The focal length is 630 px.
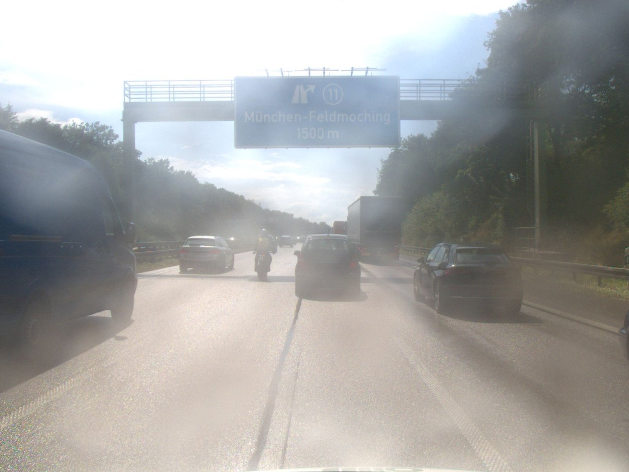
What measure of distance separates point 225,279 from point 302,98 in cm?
1147

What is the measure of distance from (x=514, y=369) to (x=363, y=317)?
16.3 ft

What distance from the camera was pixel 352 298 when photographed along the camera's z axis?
53.4ft

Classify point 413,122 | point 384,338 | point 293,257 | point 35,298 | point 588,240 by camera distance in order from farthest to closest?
point 413,122
point 588,240
point 293,257
point 384,338
point 35,298

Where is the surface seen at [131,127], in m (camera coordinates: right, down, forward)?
(-8.86, -5.02, 31.11)

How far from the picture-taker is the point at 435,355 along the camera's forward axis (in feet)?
27.0

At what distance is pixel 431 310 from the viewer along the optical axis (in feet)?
44.0

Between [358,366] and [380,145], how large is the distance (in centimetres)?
2381

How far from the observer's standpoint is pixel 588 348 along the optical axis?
881 cm

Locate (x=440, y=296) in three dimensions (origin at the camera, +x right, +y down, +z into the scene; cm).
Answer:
(264, 121, 1322)

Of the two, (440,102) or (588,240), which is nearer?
(588,240)

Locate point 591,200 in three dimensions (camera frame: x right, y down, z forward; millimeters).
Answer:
(13982, -1715, 31591)

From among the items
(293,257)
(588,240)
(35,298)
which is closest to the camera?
(35,298)

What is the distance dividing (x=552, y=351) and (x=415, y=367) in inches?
95.7

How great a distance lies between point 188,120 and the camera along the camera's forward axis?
3100 centimetres

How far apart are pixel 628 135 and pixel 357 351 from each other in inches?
1107

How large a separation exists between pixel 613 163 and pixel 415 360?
28.7 metres

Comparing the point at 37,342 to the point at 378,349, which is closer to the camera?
the point at 37,342

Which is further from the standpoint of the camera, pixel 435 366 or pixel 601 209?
pixel 601 209

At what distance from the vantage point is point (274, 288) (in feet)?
62.3

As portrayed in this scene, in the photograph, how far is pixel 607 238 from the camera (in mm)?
27774

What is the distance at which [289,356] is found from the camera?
8.37 metres

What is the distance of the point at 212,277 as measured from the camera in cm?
2385
